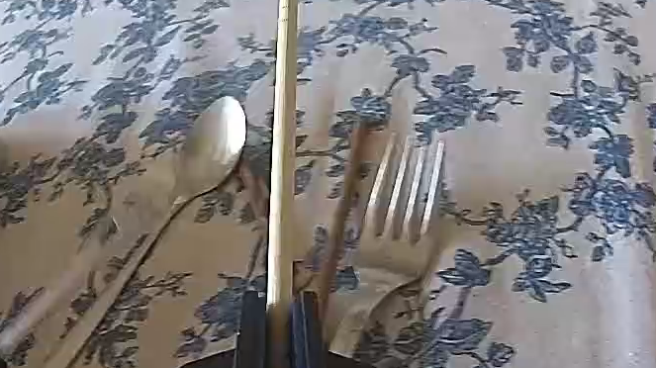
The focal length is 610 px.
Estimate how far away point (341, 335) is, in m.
0.192
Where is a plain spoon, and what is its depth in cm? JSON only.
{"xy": [207, 158], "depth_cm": 26.4}
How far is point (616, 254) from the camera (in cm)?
18.8
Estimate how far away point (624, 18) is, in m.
0.278
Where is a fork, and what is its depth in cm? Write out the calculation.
Location: (393, 252)
Opposite edges: (358, 236), (434, 258)
Apparent span = √((434 − 358)² + (258 − 236)²) = 79 px
Physical span ≈ 2.9 cm
Depth = focal length × physical span / apparent span = 610 × 2.9 / 79 = 22.4 cm
